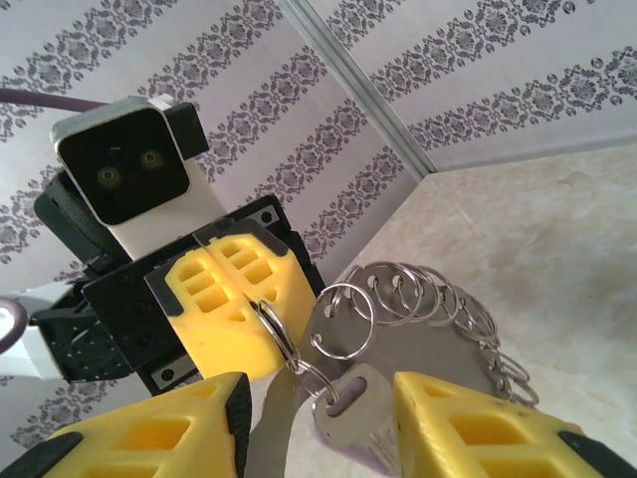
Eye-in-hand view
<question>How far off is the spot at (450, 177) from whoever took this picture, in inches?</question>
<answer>Around 30 in.</answer>
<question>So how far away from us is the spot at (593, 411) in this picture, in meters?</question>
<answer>Around 0.30 m.</answer>
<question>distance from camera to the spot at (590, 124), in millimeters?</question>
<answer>Around 540 mm.</answer>
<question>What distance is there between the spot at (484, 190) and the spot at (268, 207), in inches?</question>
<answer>Around 21 in.</answer>
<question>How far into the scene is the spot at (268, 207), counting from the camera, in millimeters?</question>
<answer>Around 210 mm.</answer>
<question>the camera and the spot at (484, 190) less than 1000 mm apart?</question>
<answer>Yes.</answer>
